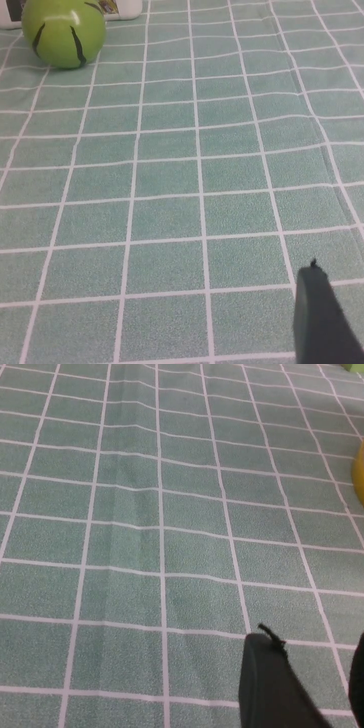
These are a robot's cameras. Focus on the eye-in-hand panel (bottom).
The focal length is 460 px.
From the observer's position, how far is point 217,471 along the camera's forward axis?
37.7cm

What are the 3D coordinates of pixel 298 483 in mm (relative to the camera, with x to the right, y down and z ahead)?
(94, -51, 387)

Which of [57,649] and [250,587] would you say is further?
[250,587]

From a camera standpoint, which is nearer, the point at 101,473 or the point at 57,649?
the point at 57,649

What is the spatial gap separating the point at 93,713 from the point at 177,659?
54 mm

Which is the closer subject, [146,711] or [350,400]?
[146,711]

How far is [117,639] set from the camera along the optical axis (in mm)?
247

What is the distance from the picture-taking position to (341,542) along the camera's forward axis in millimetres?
344

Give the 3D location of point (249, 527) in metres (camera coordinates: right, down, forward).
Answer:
(0.049, -0.014, 0.336)

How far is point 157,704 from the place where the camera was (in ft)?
0.742

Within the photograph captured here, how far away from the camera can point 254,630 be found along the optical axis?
10.65 inches

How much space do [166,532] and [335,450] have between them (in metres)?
0.209

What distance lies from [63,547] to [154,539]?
0.062 m

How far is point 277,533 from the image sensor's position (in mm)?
338

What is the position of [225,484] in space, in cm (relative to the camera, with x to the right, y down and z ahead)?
(3.4, -4.9, 36.8)

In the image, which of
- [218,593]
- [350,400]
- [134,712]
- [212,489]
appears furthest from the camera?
[350,400]

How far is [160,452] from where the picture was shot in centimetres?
38.1

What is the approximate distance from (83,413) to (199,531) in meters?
0.165

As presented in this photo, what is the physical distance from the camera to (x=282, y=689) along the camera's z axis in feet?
0.289

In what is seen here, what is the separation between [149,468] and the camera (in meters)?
0.363

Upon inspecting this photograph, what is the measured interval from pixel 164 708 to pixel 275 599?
104 millimetres

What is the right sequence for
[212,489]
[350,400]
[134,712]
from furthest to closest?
[350,400], [212,489], [134,712]

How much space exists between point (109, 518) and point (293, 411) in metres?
0.256
